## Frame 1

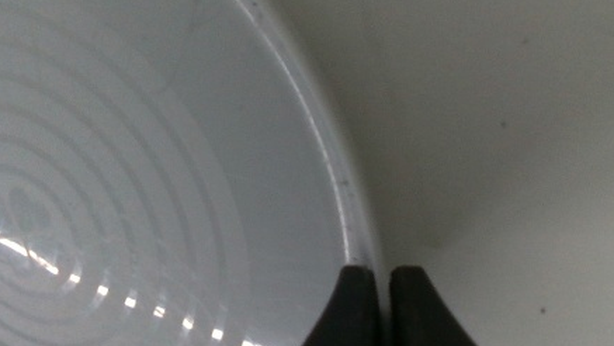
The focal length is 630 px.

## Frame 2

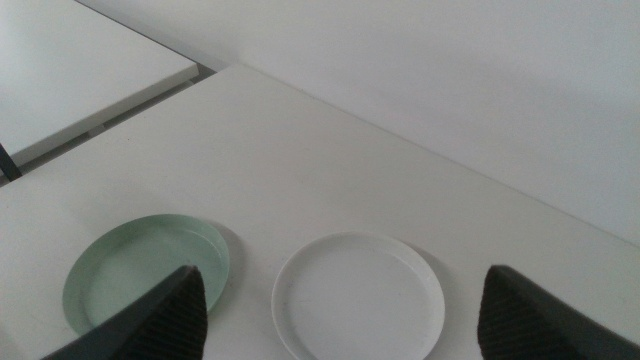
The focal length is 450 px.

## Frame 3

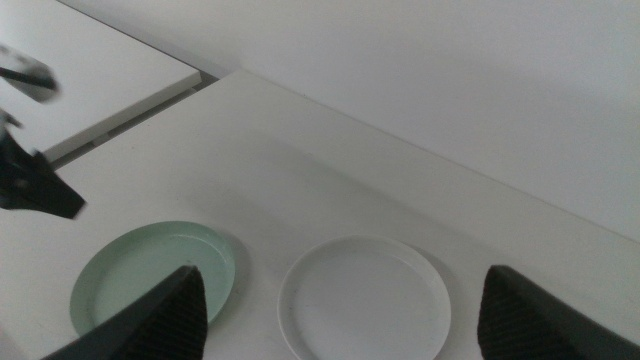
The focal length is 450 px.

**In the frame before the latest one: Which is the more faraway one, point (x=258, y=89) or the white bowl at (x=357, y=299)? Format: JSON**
{"value": "point (x=258, y=89)"}

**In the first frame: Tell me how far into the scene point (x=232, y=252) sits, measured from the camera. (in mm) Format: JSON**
{"value_mm": 137}

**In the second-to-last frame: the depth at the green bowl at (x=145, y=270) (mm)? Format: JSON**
{"value_mm": 556}

